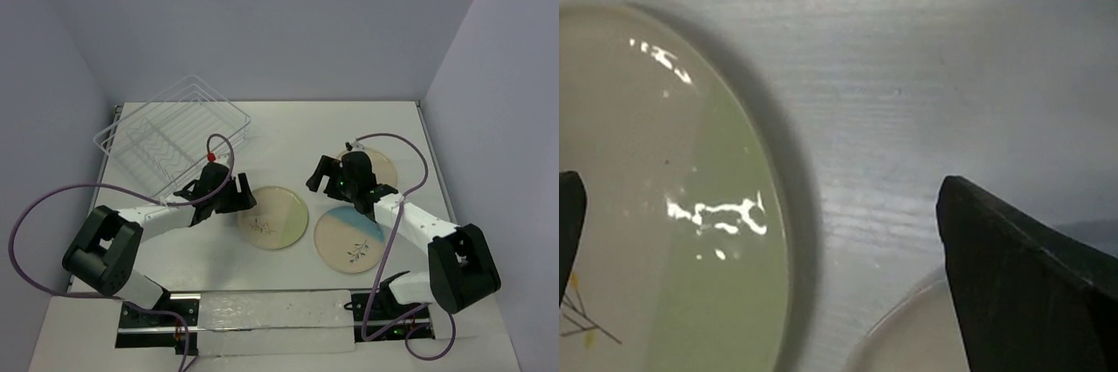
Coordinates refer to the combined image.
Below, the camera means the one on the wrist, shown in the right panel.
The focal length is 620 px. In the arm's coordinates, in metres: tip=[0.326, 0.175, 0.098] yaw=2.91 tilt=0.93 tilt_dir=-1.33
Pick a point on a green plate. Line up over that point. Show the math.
Green plate: pixel (642, 242)
Where the gripper would land: (885, 149)
Gap right in the image ≈ -0.114 m
Gap up in the image ≈ -0.049 m
Image right, in the arm's axes = (cos(yaw), sin(yaw)) = (cos(2.91), sin(2.91)) = (-0.973, 0.230)
Image up, in the arm's axes = (-sin(yaw), cos(yaw)) = (-0.230, -0.973)
Move = gap right × image right + gap up × image up = -0.114 × (-0.973, 0.230) + (-0.049) × (-0.230, -0.973) = (0.122, 0.021) m
Goal = tip + move = (0.326, 0.175) + (0.122, 0.021) = (0.448, 0.196) m
Distance to move = √(0.122² + 0.021²) = 0.124 m
Lined up to begin with (within 0.02 m)? 0.124 ≥ 0.02, so no
